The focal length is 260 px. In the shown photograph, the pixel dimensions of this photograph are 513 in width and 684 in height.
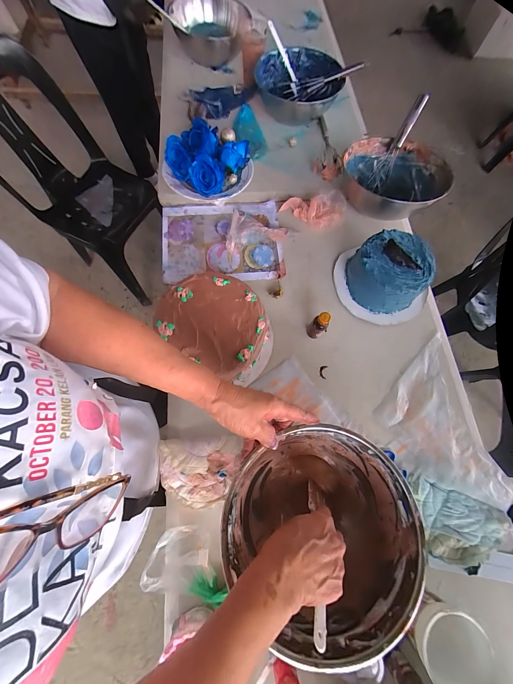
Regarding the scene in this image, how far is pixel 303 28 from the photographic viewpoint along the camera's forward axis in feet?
3.072

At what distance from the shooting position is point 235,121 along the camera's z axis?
2.438 ft

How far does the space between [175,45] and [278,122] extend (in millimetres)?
447

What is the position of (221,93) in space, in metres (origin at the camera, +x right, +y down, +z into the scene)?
(-0.104, -0.731, 0.761)

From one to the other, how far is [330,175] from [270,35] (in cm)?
42.6

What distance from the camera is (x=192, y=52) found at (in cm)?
82.2

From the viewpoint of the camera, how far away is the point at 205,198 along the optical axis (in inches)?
24.52

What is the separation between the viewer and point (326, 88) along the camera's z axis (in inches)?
27.91

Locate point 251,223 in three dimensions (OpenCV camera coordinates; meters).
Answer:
(-0.011, -0.264, 0.579)

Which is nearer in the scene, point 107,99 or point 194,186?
point 194,186

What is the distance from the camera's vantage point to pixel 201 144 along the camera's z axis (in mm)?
588

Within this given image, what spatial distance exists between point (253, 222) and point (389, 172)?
372mm

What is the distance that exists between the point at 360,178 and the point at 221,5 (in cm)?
70.4

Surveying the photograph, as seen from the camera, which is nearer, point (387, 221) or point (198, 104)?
point (387, 221)

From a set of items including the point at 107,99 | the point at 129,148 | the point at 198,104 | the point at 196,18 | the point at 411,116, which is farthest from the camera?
the point at 129,148

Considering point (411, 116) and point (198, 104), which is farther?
point (198, 104)

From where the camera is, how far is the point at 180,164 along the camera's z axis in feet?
2.014

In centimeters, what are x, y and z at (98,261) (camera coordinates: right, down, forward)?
(-118.9, -60.9, 195.1)

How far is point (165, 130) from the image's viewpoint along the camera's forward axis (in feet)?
2.664

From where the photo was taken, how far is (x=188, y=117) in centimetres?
72.6

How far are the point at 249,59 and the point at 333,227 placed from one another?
0.617m

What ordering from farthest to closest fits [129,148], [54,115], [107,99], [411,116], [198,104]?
[54,115] → [129,148] → [107,99] → [198,104] → [411,116]

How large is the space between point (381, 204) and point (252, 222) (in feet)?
0.927
